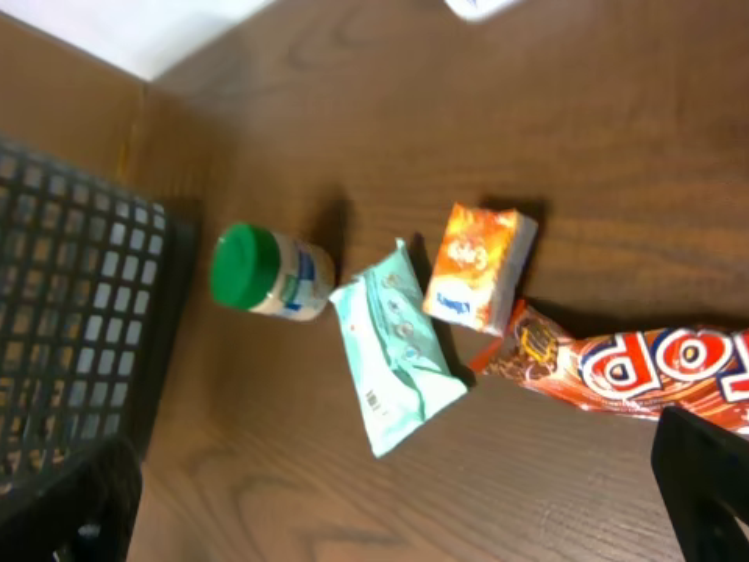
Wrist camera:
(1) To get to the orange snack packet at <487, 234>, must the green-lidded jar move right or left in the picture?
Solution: right
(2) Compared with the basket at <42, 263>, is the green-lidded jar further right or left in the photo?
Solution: right
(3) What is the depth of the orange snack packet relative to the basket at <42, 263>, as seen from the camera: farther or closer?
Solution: closer
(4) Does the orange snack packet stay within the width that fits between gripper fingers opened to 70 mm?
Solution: Yep
